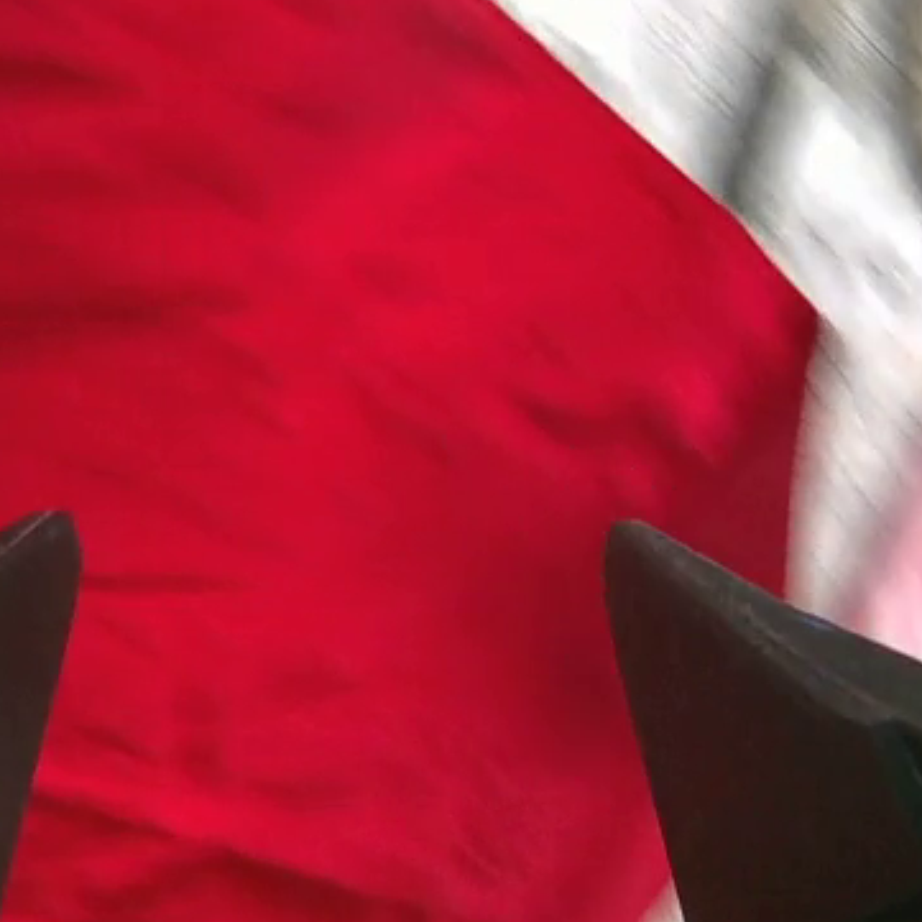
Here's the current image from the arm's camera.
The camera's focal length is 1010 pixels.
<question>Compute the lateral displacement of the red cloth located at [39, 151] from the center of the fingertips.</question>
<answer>69 millimeters to the left</answer>
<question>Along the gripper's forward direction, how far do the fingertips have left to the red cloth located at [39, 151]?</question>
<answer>110 millimeters</answer>
